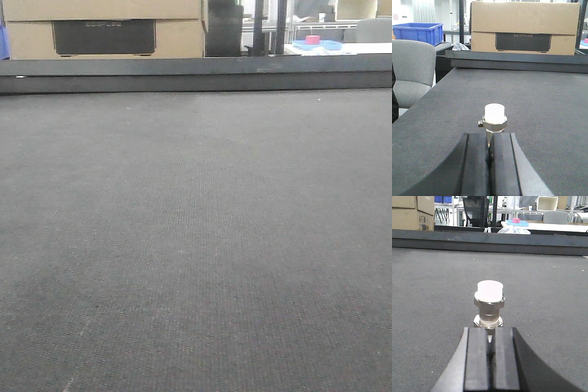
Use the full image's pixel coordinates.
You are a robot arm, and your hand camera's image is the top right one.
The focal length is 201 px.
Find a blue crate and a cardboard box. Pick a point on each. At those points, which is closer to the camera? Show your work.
Blue crate: at (418, 32), depth ~ 180.4 cm
Cardboard box: at (524, 27), depth ~ 98.0 cm
Depths: 98.0 < 180.4
Answer: cardboard box
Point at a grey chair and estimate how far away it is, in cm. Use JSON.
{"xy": [410, 69], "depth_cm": 140.6}
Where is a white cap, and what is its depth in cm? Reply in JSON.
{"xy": [494, 118], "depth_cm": 35.0}
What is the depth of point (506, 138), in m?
0.097
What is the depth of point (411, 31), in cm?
180.4
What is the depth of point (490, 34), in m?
0.999
